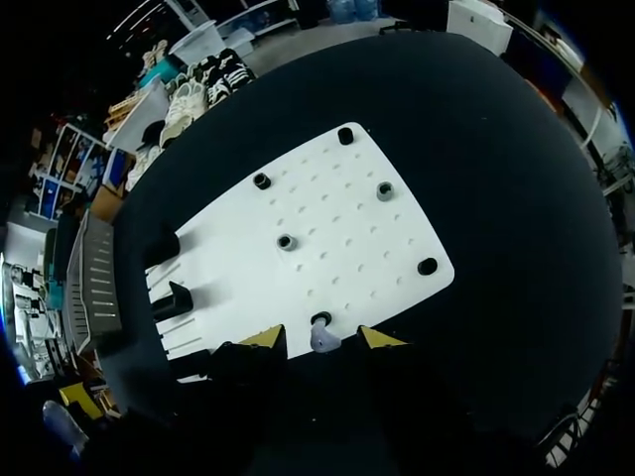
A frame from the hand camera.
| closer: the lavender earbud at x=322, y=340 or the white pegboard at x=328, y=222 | lavender earbud |
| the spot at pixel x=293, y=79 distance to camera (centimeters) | 20.4 |
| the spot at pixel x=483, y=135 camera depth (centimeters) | 14.0 |
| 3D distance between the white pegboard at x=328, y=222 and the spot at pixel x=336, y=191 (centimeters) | 2.5 |
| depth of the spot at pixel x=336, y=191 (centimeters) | 15.6 |
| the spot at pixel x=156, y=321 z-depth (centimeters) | 19.3 |
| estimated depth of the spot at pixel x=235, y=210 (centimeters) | 17.5 |
